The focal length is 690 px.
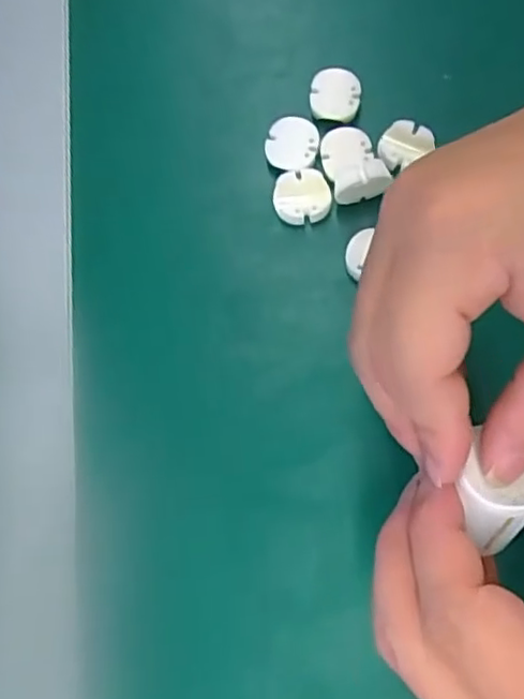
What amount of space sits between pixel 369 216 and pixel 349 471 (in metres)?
0.121

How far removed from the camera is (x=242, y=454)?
1.026ft

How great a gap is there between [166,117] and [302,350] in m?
0.147

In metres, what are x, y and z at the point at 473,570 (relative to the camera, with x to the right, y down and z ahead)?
(0.057, 0.059, 0.185)

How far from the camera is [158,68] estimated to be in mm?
378

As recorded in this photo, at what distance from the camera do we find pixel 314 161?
330 mm

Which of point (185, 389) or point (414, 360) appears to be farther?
point (185, 389)

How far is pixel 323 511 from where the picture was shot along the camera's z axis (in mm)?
308

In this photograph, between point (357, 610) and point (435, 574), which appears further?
point (357, 610)

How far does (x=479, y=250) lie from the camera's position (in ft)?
0.530

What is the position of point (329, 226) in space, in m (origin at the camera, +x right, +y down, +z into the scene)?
(0.033, -0.060, 0.332)

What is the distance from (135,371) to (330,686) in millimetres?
156

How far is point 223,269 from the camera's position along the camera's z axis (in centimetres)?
33.6

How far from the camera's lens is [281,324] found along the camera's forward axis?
326 mm

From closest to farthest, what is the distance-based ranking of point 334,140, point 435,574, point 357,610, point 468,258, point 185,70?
point 468,258 → point 435,574 → point 357,610 → point 334,140 → point 185,70

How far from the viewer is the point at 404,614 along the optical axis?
19.6cm

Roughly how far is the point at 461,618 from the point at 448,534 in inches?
0.88

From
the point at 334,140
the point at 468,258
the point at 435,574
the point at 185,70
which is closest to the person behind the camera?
the point at 468,258

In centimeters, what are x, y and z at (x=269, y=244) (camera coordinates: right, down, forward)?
(0.4, -5.1, 33.4)

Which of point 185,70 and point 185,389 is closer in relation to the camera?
point 185,389

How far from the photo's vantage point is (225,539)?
1.009 ft

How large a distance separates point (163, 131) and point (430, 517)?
25.4 centimetres

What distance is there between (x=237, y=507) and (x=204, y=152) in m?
0.176
